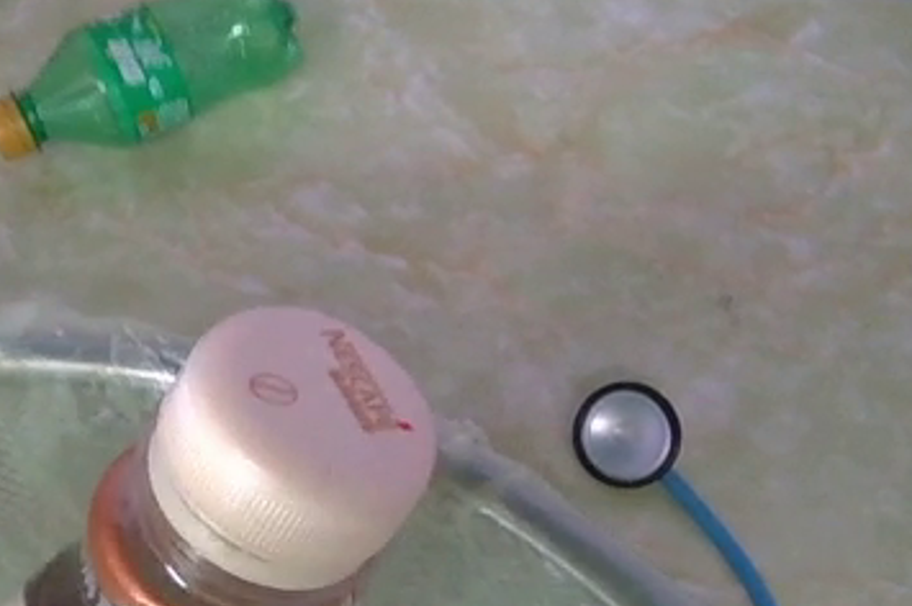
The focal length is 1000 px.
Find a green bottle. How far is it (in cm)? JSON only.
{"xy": [122, 80], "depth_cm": 47.2}
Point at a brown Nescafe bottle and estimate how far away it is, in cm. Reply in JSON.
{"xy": [237, 530], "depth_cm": 11.2}
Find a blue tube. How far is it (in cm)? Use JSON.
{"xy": [733, 558], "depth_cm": 41.8}
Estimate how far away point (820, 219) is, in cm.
50.1
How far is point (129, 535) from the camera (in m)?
0.122
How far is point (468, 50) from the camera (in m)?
0.552
